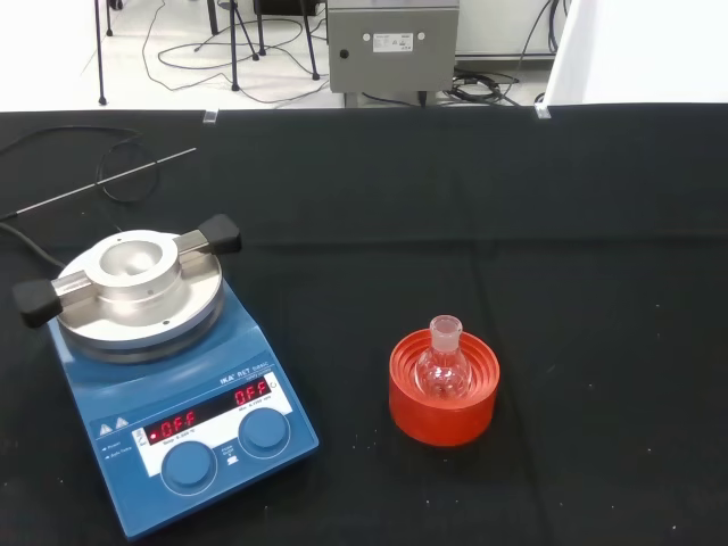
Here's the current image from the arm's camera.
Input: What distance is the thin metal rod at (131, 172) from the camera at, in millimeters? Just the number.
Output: 919
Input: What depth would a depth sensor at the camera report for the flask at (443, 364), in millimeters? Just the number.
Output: 589
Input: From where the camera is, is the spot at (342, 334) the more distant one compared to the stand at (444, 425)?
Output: yes
